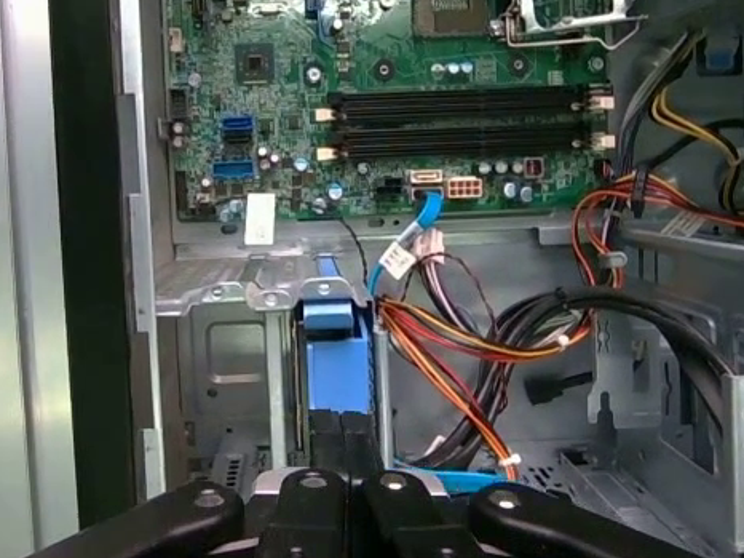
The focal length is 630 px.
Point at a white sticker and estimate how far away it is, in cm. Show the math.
Location: (259, 232)
Edges: (260, 194), (260, 243)
Apparent size = 243 - 194 = 49 px
Real size: about 2.4 cm
Distance from the camera = focal length * real size / apparent size = 630 * 2.4 / 49 = 30.9 cm
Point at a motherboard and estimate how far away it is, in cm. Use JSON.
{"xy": [355, 74], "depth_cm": 35.2}
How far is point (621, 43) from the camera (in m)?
0.363
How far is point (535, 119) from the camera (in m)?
0.350
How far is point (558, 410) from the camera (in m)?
0.374
